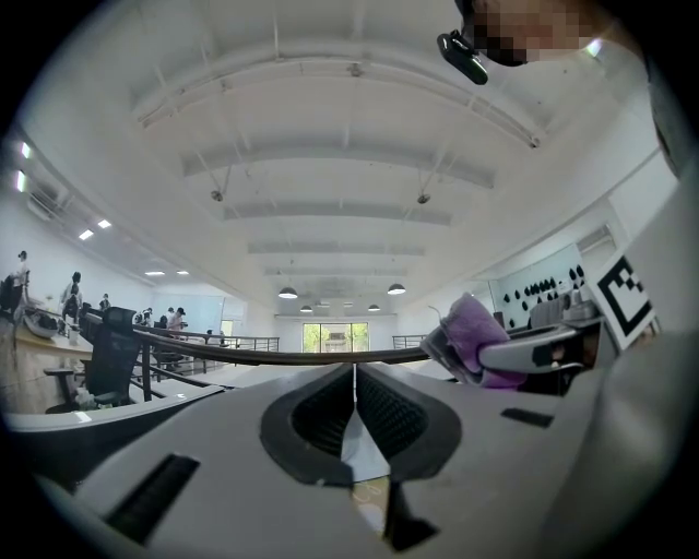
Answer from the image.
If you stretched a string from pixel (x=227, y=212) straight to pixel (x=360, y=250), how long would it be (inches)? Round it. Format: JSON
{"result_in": 147}

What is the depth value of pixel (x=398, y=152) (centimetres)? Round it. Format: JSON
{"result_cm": 218}

